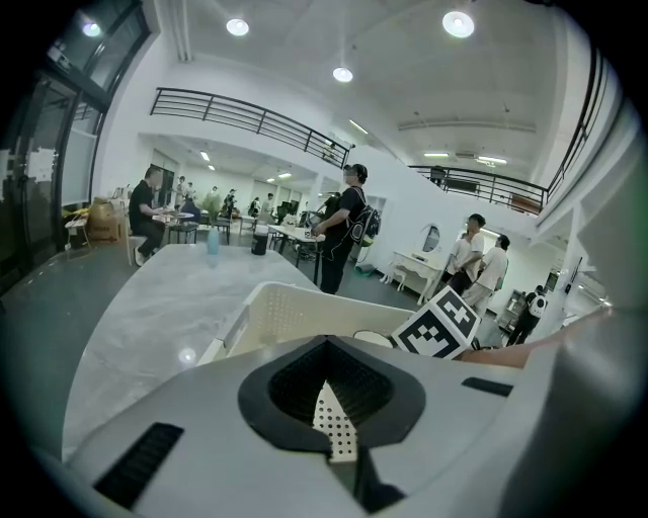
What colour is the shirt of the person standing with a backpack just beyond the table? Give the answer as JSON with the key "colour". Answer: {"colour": "black"}
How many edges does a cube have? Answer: A cube has 12 edges.
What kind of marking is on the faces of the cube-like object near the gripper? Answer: Its faces carry blocky black-and-white square patterns, like fiducial markers.
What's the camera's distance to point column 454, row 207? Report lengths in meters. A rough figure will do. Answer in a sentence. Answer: From where the picture was taken, point column 454, row 207 is about 2.4 metres away.
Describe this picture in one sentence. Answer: A fisheye view from a gripper shows a bright, high-ceilinged indoor space with a pale marbled table, a light-coloured basket and several people standing or sitting in the background.
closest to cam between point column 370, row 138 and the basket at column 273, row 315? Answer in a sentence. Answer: Looking at point column 370, row 138 and the basket at column 273, row 315, what sits nearer the lens is the basket at column 273, row 315.
